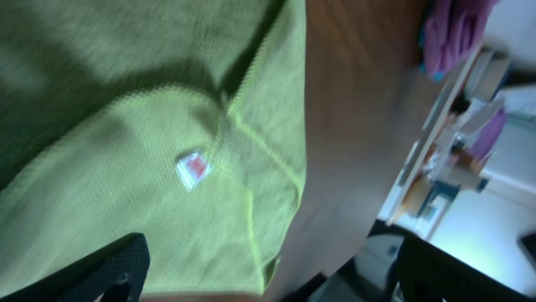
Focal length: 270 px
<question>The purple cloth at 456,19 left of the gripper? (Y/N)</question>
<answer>N</answer>
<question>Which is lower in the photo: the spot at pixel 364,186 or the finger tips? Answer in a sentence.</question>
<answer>The finger tips are lower in the photo.</answer>
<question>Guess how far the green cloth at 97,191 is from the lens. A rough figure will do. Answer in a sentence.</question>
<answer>The depth of the green cloth at 97,191 is 13 centimeters.</answer>
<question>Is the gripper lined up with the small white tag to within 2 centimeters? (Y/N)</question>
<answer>N</answer>
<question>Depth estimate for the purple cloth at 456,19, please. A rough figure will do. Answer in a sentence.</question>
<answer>From where the picture was taken, the purple cloth at 456,19 is about 37 centimeters away.</answer>
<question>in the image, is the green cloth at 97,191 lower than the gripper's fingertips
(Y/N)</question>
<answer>N.</answer>
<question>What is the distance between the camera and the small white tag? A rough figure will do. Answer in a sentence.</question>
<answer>The camera sees the small white tag at a depth of 16 centimeters.</answer>
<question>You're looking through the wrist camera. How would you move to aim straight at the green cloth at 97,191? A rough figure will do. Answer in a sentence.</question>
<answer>Depth aside, aligning with the green cloth at 97,191 needs a move of 8 centimeters left and 0 centimeters up.</answer>
